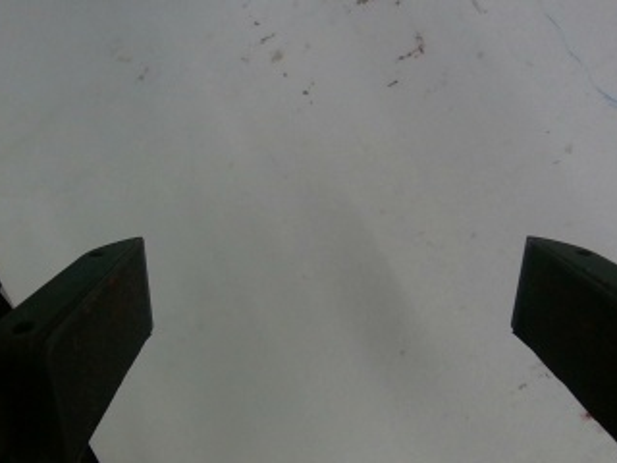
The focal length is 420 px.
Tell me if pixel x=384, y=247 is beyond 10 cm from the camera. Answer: yes
